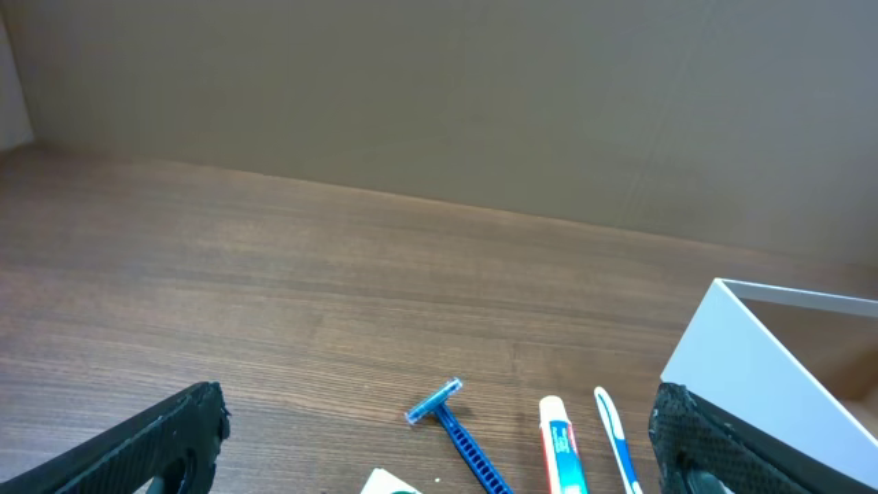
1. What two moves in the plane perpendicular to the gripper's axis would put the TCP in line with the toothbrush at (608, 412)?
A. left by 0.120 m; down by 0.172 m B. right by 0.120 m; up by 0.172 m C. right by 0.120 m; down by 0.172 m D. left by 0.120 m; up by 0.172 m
C
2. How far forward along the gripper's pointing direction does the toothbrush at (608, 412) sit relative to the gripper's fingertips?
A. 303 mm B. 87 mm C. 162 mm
C
